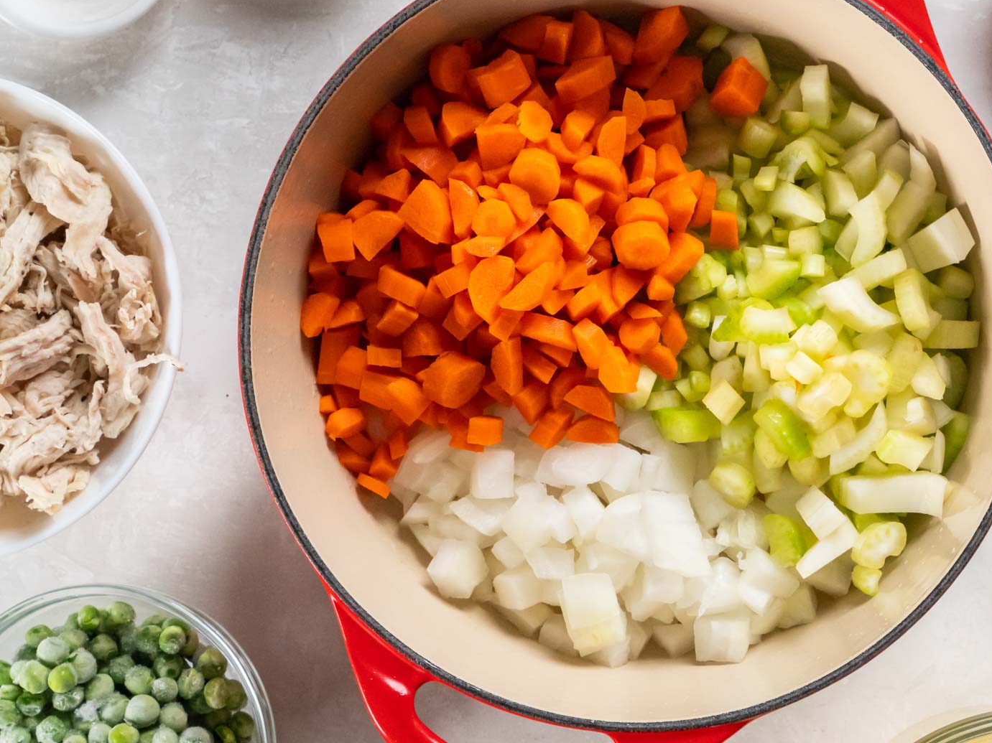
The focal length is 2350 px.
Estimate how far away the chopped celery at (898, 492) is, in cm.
81.9
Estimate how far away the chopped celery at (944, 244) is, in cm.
82.2
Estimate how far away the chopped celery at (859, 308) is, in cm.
82.1
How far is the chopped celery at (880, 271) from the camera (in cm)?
82.6
